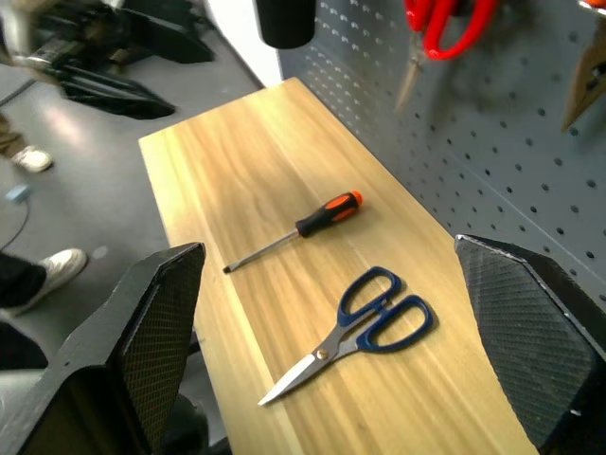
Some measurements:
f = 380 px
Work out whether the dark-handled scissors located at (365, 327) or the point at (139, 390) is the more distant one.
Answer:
the dark-handled scissors located at (365, 327)
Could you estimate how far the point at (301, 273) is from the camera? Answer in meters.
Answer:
0.410 meters
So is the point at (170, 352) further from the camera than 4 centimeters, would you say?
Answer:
yes
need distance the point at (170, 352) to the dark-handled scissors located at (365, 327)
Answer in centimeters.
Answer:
30.5 centimeters
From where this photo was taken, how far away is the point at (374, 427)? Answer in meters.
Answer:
0.305 meters
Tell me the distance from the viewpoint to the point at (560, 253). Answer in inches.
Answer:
11.0 inches
